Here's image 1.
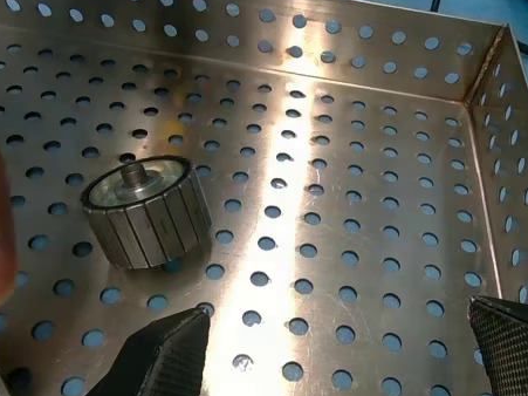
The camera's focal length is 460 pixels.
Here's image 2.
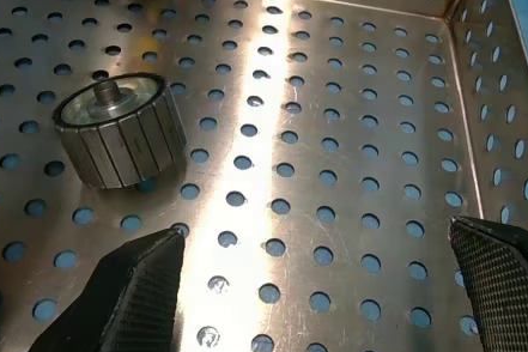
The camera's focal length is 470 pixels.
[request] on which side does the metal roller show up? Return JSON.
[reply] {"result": "left"}
